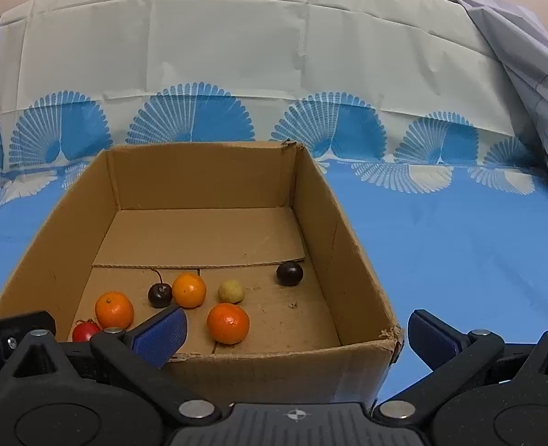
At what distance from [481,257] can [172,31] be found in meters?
0.70

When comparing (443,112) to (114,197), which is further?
(443,112)

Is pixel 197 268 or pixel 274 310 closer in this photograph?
pixel 274 310

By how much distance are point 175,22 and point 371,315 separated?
0.65m

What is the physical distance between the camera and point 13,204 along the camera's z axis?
534 mm

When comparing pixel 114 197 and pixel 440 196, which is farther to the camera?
pixel 440 196

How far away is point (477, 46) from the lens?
2.221 ft

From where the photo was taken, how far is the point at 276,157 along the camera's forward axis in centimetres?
46.5

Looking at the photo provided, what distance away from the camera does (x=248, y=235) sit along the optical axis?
44.7 cm

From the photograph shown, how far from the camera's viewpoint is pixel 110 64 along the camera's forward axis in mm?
587

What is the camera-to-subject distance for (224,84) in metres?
0.65

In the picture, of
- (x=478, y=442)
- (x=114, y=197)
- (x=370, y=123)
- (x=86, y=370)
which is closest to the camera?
(x=478, y=442)

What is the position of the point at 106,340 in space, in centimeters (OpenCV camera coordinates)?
(-4.8, 3.3, 8.4)

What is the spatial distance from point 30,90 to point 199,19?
40.0cm

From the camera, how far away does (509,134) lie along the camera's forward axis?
0.76 meters

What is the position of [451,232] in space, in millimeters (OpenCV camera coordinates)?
(289, 14, 500)

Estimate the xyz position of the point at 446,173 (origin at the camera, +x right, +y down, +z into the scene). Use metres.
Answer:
(0.399, -0.117, 0.711)

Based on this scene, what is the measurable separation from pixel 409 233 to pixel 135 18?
666 millimetres

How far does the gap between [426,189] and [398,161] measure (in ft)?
0.45

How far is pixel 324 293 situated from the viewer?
35.4 centimetres

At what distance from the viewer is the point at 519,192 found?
663mm

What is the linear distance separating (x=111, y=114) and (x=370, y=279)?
0.62 metres

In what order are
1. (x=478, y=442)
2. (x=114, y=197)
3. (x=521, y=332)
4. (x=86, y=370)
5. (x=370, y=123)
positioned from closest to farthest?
1. (x=478, y=442)
2. (x=86, y=370)
3. (x=521, y=332)
4. (x=114, y=197)
5. (x=370, y=123)
